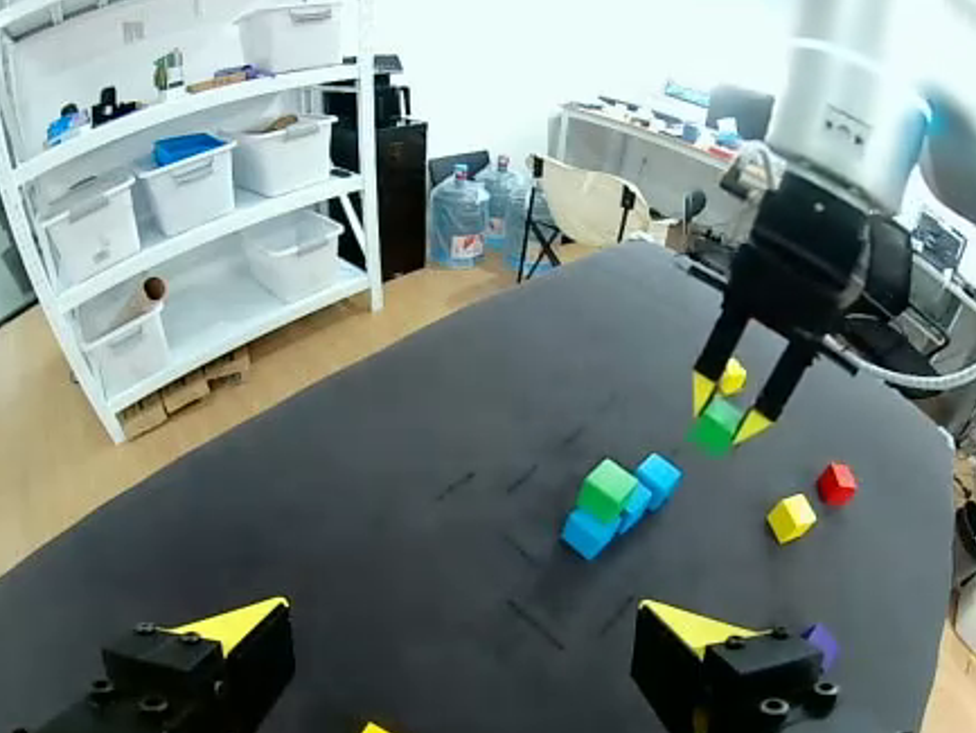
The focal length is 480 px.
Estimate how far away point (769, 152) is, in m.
0.198
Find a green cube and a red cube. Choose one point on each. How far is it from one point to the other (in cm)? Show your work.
Green cube: pixel (607, 490), depth ≈ 31.5 cm
Red cube: pixel (837, 481), depth ≈ 36.3 cm
Offset across the image ≈ 27.5 cm
Depth offset = 36.3 − 31.5 = 4.8 cm
Total distance = √(offset across the image² + depth offset²) = √(27.5² + 4.8²) = 27.9 cm
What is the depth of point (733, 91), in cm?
172.7
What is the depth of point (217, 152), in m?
1.026
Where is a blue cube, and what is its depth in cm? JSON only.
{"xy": [657, 474], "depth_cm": 36.3}
